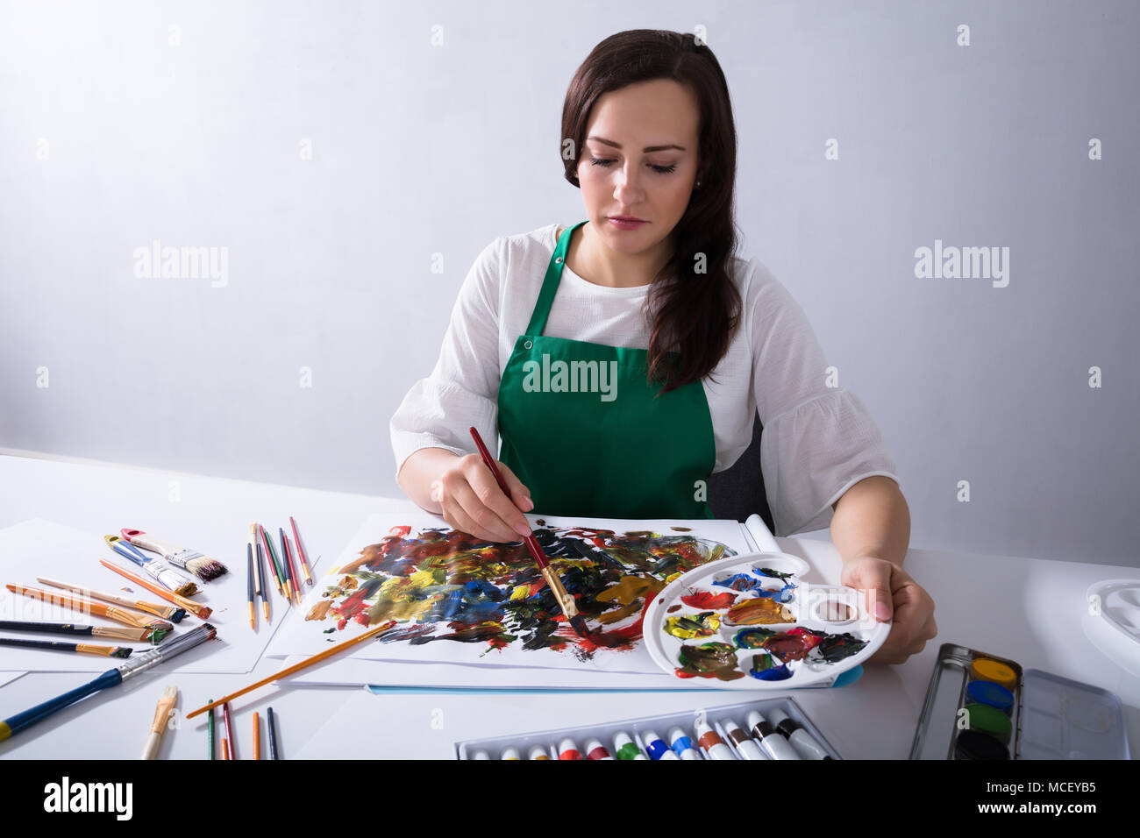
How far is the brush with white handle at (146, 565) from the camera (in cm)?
75.0
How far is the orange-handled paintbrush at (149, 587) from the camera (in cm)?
70.8
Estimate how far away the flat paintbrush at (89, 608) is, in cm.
68.9
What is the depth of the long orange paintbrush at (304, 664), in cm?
61.3
